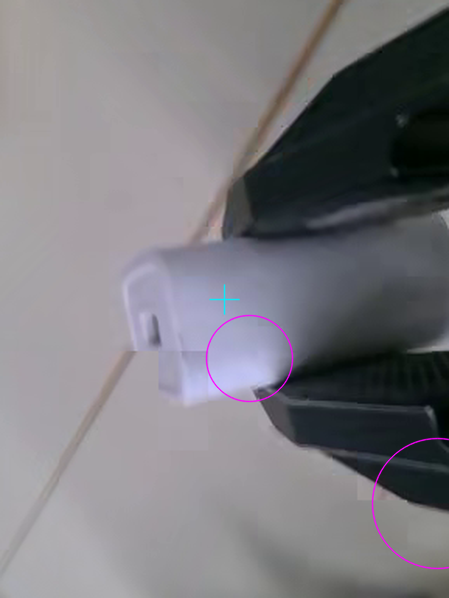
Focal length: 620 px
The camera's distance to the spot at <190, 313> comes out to 7.9 cm.
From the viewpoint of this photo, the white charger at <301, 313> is 8.2 cm away.
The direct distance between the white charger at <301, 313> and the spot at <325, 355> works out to 0.7 cm.
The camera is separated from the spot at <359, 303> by 8.4 cm.
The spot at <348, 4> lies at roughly 19.8 cm from the camera.
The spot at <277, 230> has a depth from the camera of 8.3 cm.
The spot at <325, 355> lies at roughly 8.4 cm from the camera.
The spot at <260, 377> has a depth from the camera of 8.3 cm.
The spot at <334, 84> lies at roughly 7.0 cm from the camera.
